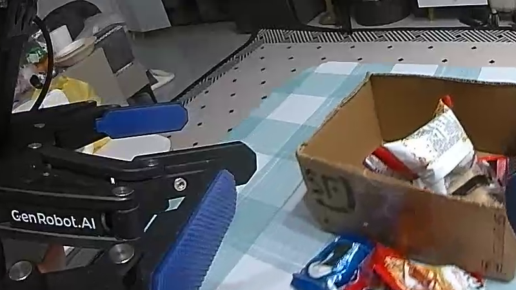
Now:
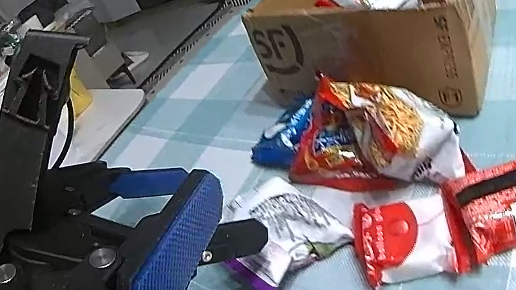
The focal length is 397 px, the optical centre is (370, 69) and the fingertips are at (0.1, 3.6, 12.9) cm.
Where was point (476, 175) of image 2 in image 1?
out of view
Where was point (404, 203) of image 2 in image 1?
out of view
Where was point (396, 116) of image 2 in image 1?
out of view
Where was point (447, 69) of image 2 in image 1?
[494, 248]
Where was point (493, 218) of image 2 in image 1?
out of view
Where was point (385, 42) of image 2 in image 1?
[440, 217]
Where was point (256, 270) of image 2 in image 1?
out of view
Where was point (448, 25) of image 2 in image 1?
[506, 220]
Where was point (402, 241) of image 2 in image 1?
out of view
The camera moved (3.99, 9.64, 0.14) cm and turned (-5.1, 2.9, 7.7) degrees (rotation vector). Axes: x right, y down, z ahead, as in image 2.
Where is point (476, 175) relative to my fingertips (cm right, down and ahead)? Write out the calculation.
In image 1: out of view, so can't triangulate
Estimated depth ≈ 22.3 cm
Right of the camera ≈ 6.3 cm
Down from the camera ≈ 6.3 cm
Offset = (right, down, depth) − fingertips = (6.3, 6.3, 22.3) − (0.1, 3.6, 12.9) = (6.2, 2.7, 9.4) cm
Between the fingers? no
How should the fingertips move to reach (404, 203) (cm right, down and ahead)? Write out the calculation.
In image 1: out of view, so can't triangulate
Estimated depth ≈ 22.5 cm
Right of the camera ≈ 2.0 cm
Down from the camera ≈ 7.9 cm
Offset = (right, down, depth) − fingertips = (2.0, 7.9, 22.5) − (0.1, 3.6, 12.9) = (1.9, 4.3, 9.6) cm
Between the fingers? no
